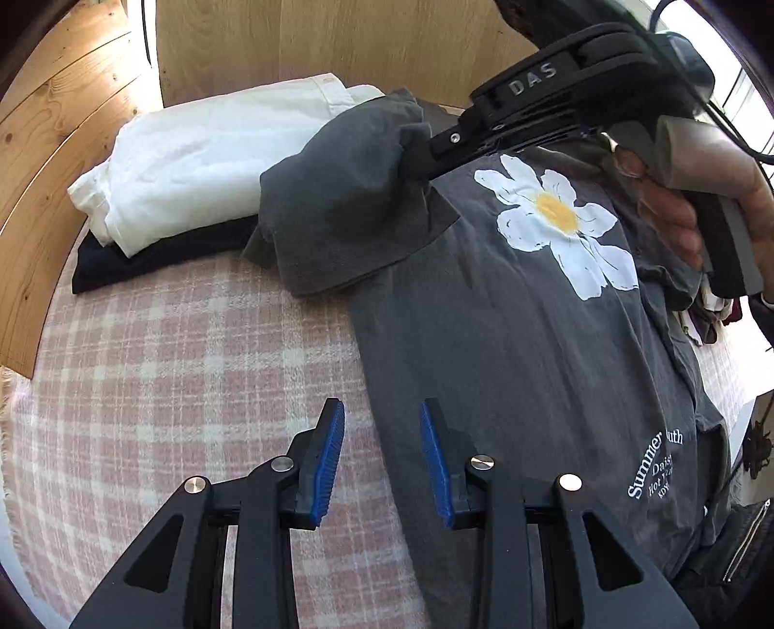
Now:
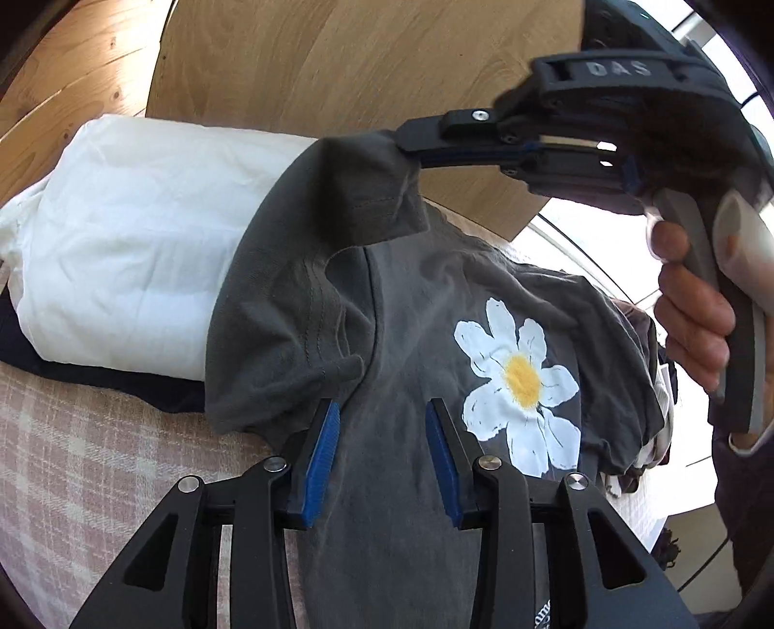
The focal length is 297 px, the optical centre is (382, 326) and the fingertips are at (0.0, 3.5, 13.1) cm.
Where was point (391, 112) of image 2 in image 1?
[364, 44]
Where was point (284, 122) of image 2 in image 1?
[283, 74]
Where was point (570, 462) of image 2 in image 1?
[630, 283]
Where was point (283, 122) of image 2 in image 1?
[282, 74]
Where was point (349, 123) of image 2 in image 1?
[335, 62]
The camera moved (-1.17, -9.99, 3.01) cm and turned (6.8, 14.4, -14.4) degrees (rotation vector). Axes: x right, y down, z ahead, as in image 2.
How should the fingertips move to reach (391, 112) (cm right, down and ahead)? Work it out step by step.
Same point in image 1: (364, 44)
Lens distortion: too large to triangulate
Estimated depth ≈ 23.3 cm
Right of the camera ≈ 0.9 cm
Down from the camera ≈ -20.8 cm
From the fingertips = (right, down, depth) − fingertips = (0.9, -20.8, 23.3) − (0.0, 3.5, 13.1) = (0.9, -24.3, 10.2) cm
Would the fingertips close on that exact spot? no
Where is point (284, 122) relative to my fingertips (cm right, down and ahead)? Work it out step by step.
Same point in image 1: (283, 74)
Lens distortion: too large to triangulate
Estimated depth ≈ 22.3 cm
Right of the camera ≈ -9.3 cm
Down from the camera ≈ -19.5 cm
From the fingertips = (right, down, depth) − fingertips = (-9.3, -19.5, 22.3) − (0.0, 3.5, 13.1) = (-9.3, -23.0, 9.2) cm
Would the fingertips close on that exact spot? no
